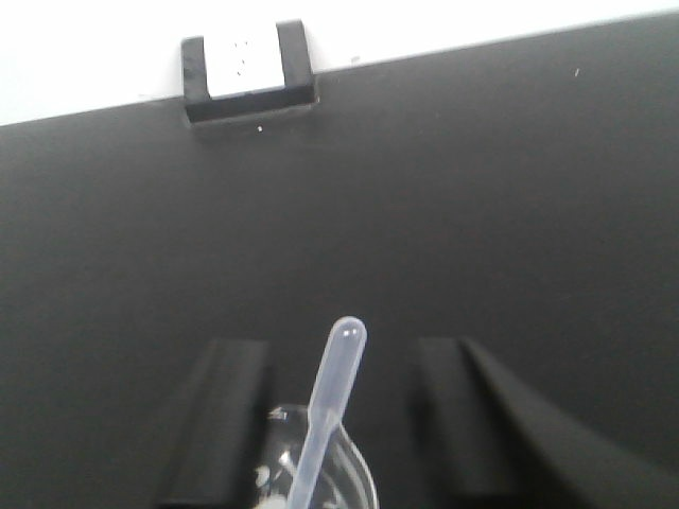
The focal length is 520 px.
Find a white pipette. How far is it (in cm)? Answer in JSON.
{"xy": [341, 361], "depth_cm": 16.6}
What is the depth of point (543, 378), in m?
0.280
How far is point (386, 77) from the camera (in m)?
0.610
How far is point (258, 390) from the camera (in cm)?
9.8
